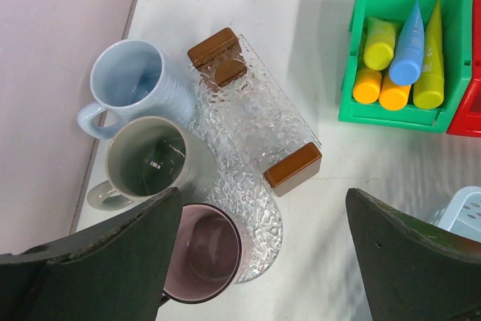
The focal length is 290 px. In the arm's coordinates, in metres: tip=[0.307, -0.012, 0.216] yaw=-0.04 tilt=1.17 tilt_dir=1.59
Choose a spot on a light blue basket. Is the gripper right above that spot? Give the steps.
Light blue basket: pixel (480, 217)
Going straight down, the gripper lands at: (288, 225)
Offset right in the picture ≈ 0.198 m
Offset up in the picture ≈ 0.004 m
Picture right, in the arm's axes = (cos(yaw), sin(yaw)) = (cos(-0.04), sin(-0.04)) = (0.999, -0.040)
Picture up, in the arm's axes = (-sin(yaw), cos(yaw)) = (0.040, 0.999)
Move = offset right * picture right + offset up * picture up = 0.198 * (0.999, -0.040) + 0.004 * (0.040, 0.999) = (0.198, -0.004) m
Goal = tip + move = (0.307, -0.012) + (0.198, -0.004) = (0.505, -0.016) m
Distance to move = sqrt(0.198^2 + (-0.004)^2) = 0.198 m
Lined up (within 0.02 m)? 0.198 >= 0.02, so no
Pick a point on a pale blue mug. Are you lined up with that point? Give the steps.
Pale blue mug: pixel (140, 87)
Going straight down, the gripper lands at: (288, 225)
Offset right in the picture ≈ -0.199 m
Offset up in the picture ≈ 0.186 m
Picture right, in the arm's axes = (cos(yaw), sin(yaw)) = (cos(-0.04), sin(-0.04)) = (0.999, -0.040)
Picture up, in the arm's axes = (-sin(yaw), cos(yaw)) = (0.040, 0.999)
Move = offset right * picture right + offset up * picture up = -0.199 * (0.999, -0.040) + 0.186 * (0.040, 0.999) = (-0.191, 0.194) m
Goal = tip + move = (0.307, -0.012) + (-0.191, 0.194) = (0.116, 0.182) m
Distance to move = sqrt((-0.191)^2 + 0.194^2) = 0.272 m
Lined up (within 0.02 m)? 0.272 >= 0.02, so no
